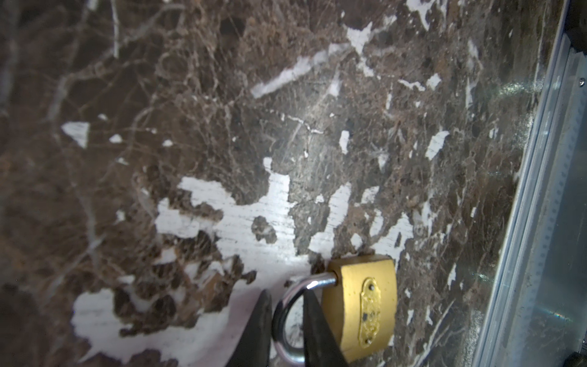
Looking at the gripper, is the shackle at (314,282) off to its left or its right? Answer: Right.
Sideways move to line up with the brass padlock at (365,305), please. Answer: Right 4.1 cm.
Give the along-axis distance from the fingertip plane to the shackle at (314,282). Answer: 0.8 cm.
